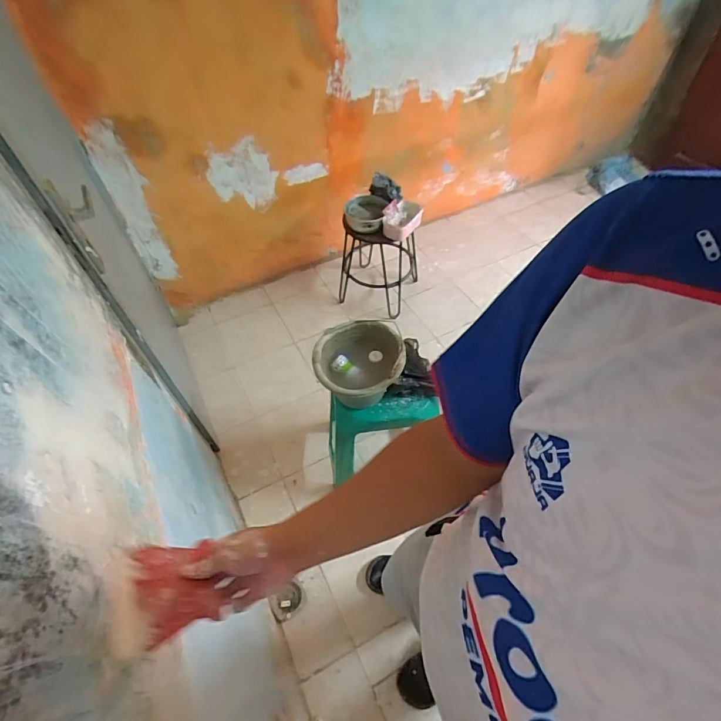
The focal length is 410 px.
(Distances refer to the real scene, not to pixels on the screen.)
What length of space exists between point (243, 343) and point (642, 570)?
6.497 ft

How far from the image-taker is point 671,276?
7.43 inches

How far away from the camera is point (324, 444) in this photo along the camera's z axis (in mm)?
1662

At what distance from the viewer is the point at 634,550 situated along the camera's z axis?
0.589 ft

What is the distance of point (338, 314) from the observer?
2130 mm

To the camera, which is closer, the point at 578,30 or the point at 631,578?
the point at 631,578

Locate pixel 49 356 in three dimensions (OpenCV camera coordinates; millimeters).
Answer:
(-409, -5, 543)

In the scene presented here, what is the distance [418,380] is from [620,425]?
1.00m

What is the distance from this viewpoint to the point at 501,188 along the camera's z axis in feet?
8.01

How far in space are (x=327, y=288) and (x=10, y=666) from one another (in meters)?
2.12

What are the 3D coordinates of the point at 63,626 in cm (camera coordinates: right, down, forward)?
(-25.4, 22.7, 35.2)

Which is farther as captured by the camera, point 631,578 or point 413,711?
point 413,711

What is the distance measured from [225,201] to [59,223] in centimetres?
122.3

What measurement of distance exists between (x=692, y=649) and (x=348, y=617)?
1.31 metres

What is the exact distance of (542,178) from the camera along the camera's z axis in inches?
99.23

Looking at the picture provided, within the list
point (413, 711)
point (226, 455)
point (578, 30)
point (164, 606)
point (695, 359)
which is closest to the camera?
point (695, 359)

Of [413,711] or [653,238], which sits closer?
[653,238]

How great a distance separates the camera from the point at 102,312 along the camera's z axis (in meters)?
0.89

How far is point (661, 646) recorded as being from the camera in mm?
172

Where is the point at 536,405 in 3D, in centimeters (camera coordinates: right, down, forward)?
(10.2, 2.6, 23.8)

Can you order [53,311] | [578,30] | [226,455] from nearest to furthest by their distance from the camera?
[53,311], [226,455], [578,30]

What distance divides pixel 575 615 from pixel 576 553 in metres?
0.03

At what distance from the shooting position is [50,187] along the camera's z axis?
2.651ft
